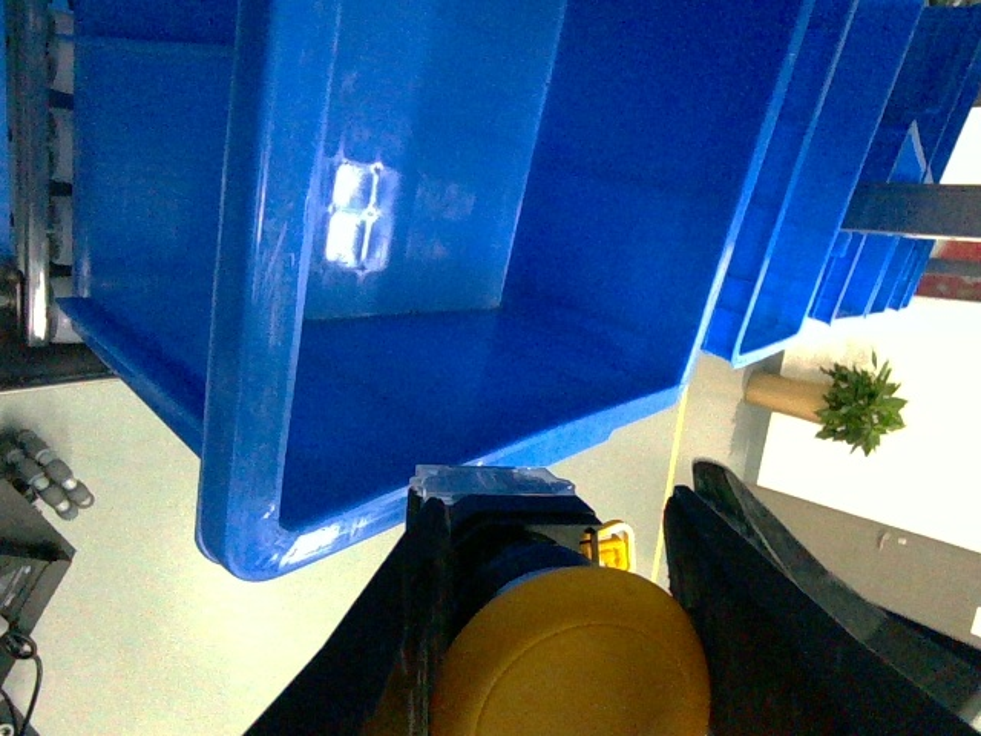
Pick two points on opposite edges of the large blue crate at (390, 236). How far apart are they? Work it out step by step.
Physical size ≈ 36.2 cm
Edges: (78, 289), (716, 289)
Size in the image = 716 - 78 = 638 px
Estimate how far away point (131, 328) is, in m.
0.246
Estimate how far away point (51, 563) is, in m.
0.873
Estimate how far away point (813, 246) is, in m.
0.704
